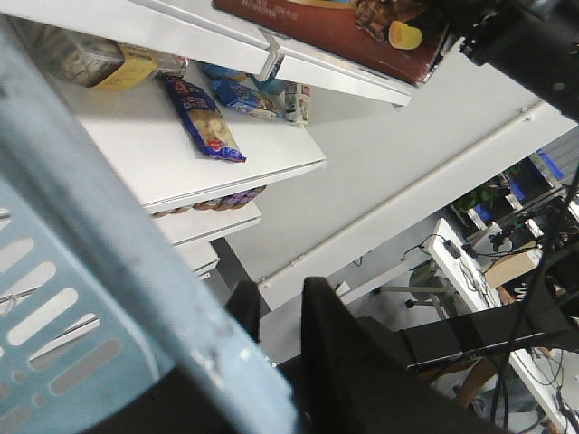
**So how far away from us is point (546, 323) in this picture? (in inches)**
Estimated at 19 in.

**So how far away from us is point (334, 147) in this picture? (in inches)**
Estimated at 65 in.

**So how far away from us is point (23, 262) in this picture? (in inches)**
Estimated at 9 in.

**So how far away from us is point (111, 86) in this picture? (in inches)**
Estimated at 29 in.

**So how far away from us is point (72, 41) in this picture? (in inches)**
Estimated at 24 in.

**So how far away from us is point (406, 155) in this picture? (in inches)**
Estimated at 60 in.

